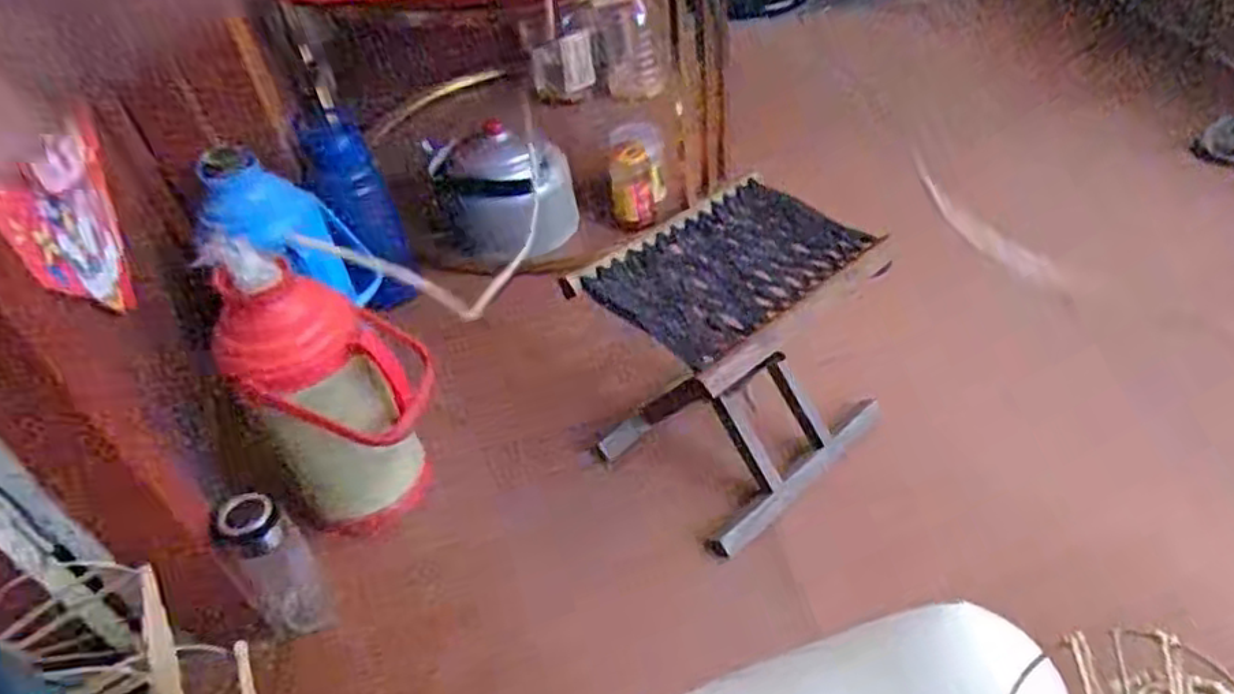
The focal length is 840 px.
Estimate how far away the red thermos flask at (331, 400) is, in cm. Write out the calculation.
Edges: (222, 236), (403, 511)
Actual span: about 39.4 cm
Span in the image = sqrt((403 - 222)^2 + (511 - 236)^2) = 329 px
Depth = focal length * actual span / span in the image = 840 * 39.4 / 329 = 100.6 cm
